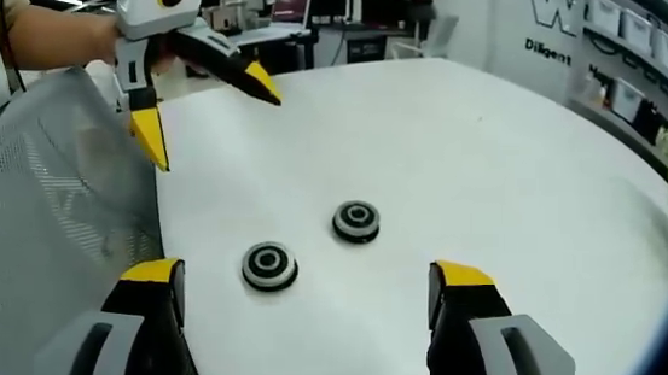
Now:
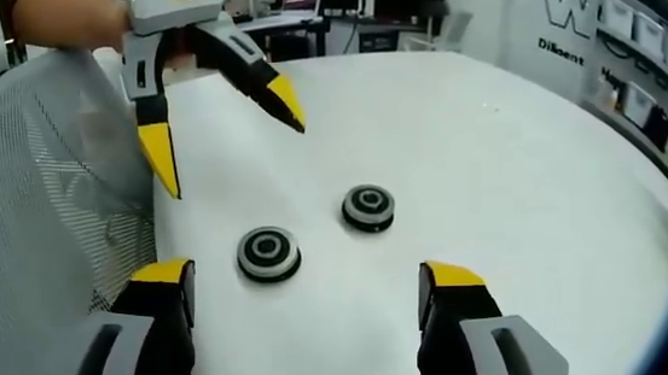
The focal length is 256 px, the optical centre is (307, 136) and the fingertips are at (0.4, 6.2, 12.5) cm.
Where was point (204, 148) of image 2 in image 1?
[197, 163]
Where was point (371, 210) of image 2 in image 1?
[358, 224]
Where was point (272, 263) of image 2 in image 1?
[272, 274]
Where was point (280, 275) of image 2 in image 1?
[280, 284]
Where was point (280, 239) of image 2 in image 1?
[279, 253]
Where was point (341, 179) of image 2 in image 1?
[330, 193]
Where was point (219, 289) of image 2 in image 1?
[226, 299]
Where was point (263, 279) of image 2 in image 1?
[265, 288]
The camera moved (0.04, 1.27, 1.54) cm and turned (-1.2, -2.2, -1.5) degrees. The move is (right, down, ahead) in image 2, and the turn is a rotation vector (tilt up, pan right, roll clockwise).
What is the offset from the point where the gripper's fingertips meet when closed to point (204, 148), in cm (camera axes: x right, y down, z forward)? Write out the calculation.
Same point in image 1: (197, 163)
Lens distortion: small
Corrected for the turn = (197, 163) rotated by (1.2, 2.2, 1.5) degrees = (208, 155)
Shift in y = 155 - 148 = 7 px, too small to triangulate
Depth ≈ 30.2 cm
Right of the camera ≈ -12.9 cm
Down from the camera ≈ 1.5 cm
From the fingertips = (right, down, depth) - fingertips = (-12.9, 1.5, 30.2) - (0.4, 6.2, 12.5) = (-13.3, -4.7, 17.7) cm
Between the fingers? no
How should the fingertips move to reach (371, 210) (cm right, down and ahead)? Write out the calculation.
Same point in image 1: (358, 224)
Lens distortion: small
Corrected for the turn = (358, 224) rotated by (1.2, 2.2, 1.5) degrees = (366, 220)
Shift in y = 220 - 210 = 10 px
Pixels from centre = 220 - 136 = 84 px
Depth = (focal length × move down - pixels from centre × move ahead) / shift = (256 × 1.27 - 84 × 1.54) / 10 = (325.12 - 129.36) / 10 = 195.76 / 10 = 19.6 cm
Right of the camera ≈ 5.1 cm
Down from the camera ≈ 5.9 cm
From the fingertips = (right, down, depth) - fingertips = (5.1, 5.9, 19.6) - (0.4, 6.2, 12.5) = (4.7, -0.3, 7.1) cm
Between the fingers? no
